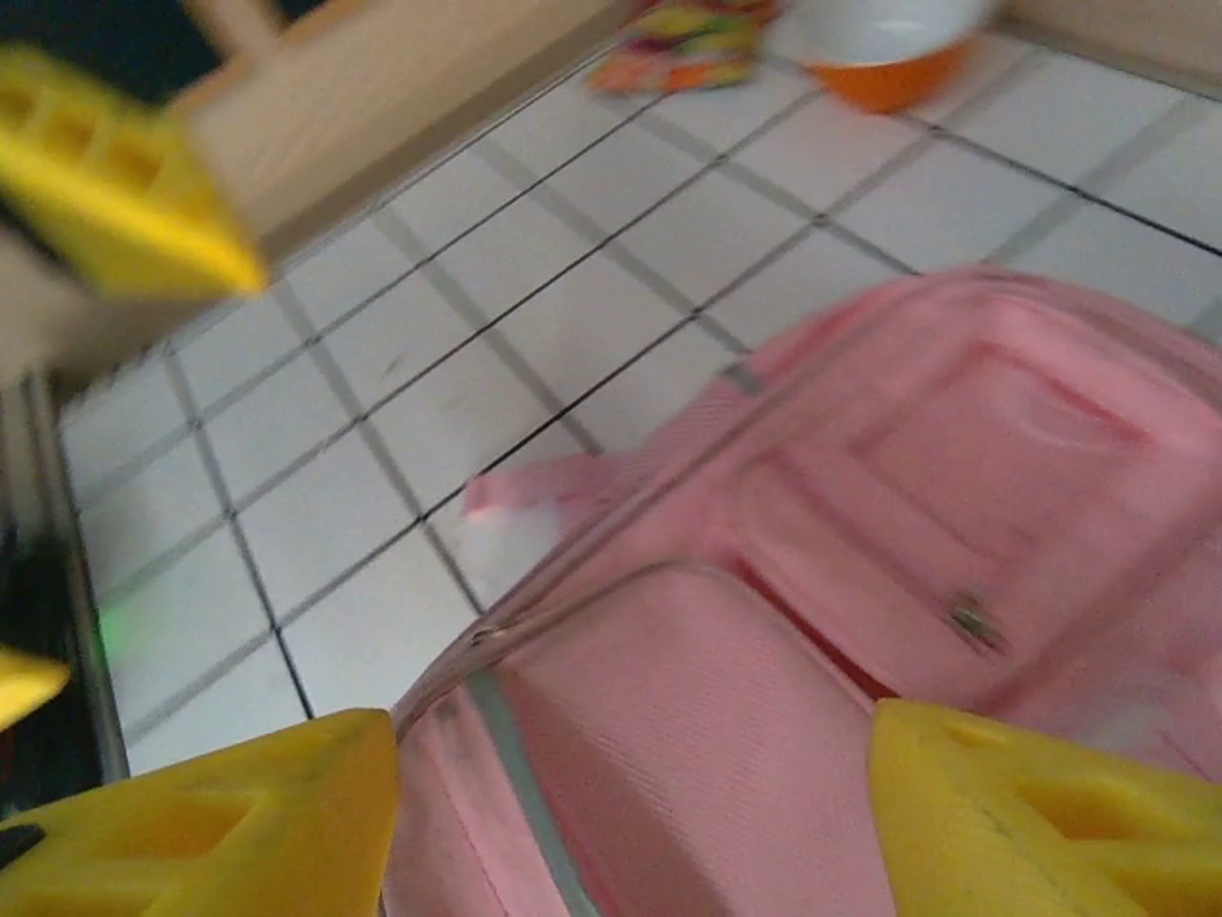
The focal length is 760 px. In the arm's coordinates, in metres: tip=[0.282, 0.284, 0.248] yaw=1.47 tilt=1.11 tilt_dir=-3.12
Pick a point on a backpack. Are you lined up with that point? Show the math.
Backpack: at (948, 495)
Going straight down, the gripper lands at: (756, 892)
Offset right in the image: about 0.081 m
Offset up in the image: about 0.121 m
Image right, in the arm's axes = (cos(yaw), sin(yaw)) = (cos(1.47), sin(1.47)) = (0.101, 0.995)
Image up, in the arm's axes = (-sin(yaw), cos(yaw)) = (-0.995, 0.101)
Move = offset right * image right + offset up * image up = 0.081 * (0.101, 0.995) + 0.121 * (-0.995, 0.101) = (-0.112, 0.093) m
Goal = tip + move = (0.282, 0.284) + (-0.112, 0.093) = (0.170, 0.377) m
Length of the move = sqrt((-0.112)^2 + 0.093^2) = 0.146 m
Lined up (within 0.02 m)? 0.146 >= 0.02, so no
